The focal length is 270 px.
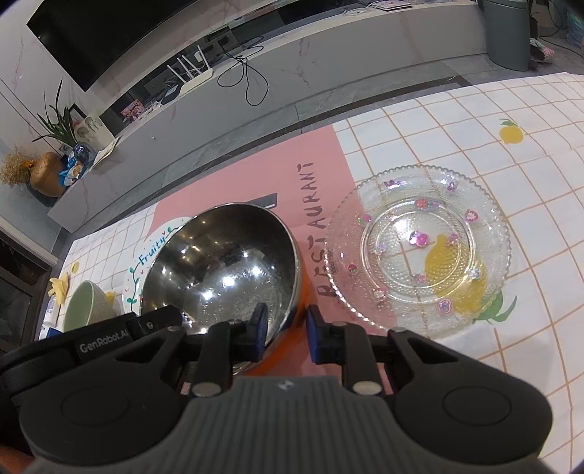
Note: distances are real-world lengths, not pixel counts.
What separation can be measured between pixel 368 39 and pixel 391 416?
4.368ft

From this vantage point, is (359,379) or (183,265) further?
(183,265)

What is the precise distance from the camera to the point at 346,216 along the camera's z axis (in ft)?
0.779

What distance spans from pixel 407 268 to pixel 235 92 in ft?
3.973

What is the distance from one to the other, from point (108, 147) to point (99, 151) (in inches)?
6.31

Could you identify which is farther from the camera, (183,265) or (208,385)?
(183,265)

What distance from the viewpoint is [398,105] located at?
11.47 inches

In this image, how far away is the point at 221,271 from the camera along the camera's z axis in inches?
7.71

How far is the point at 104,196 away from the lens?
1521 mm

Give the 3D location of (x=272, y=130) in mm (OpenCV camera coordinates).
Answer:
(-68, -511, 1139)

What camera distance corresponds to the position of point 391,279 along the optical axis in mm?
193

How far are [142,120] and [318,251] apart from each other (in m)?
1.453

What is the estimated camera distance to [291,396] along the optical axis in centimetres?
5.4

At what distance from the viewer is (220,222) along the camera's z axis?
18.6 cm

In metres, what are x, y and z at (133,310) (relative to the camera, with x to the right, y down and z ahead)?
(-0.184, 0.078, 0.284)

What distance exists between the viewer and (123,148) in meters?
1.262

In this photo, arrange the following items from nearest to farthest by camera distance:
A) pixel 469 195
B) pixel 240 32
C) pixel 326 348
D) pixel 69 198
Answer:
pixel 326 348 → pixel 469 195 → pixel 240 32 → pixel 69 198
